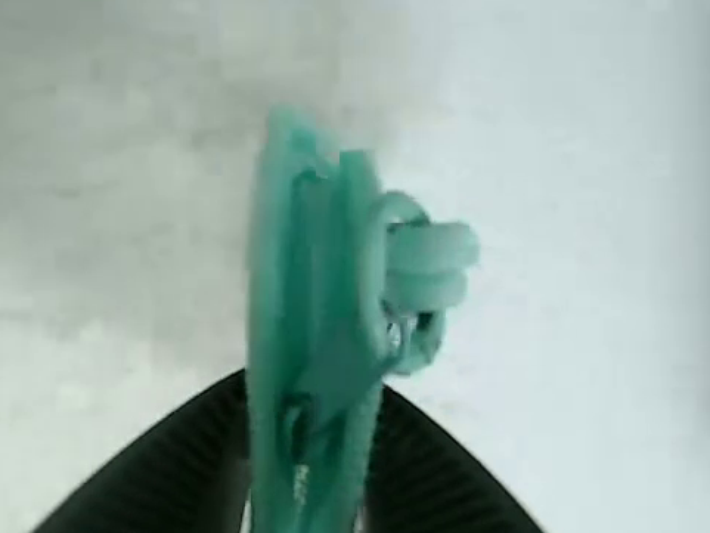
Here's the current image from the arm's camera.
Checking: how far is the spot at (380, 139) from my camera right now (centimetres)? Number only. 30.6
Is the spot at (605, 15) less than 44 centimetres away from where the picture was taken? yep
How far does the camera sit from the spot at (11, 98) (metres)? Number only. 0.239
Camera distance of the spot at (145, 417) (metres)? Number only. 0.287
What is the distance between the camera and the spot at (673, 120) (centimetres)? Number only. 38.2
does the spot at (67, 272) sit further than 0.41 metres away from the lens nope
